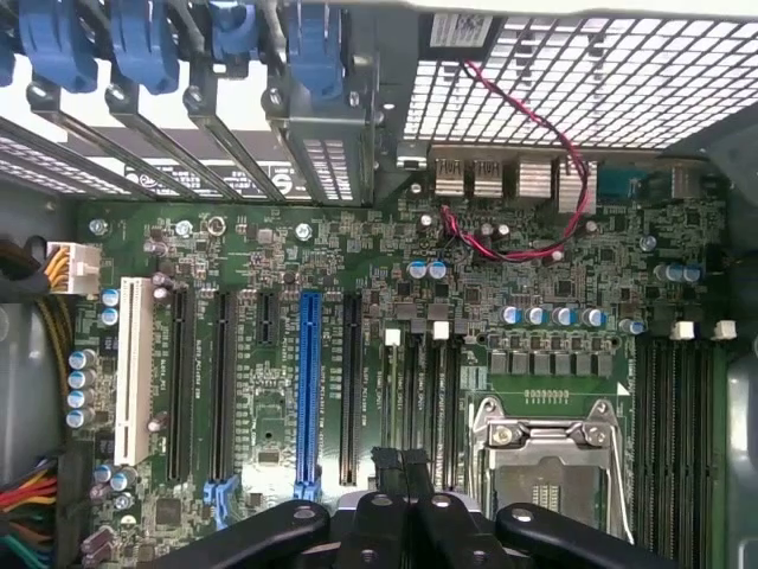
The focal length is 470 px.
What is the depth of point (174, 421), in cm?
22.0
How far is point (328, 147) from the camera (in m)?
0.141
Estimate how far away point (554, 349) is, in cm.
22.8
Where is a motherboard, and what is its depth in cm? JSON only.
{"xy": [312, 337], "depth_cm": 21.9}
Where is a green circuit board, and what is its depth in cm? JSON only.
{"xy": [359, 249], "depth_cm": 22.9}
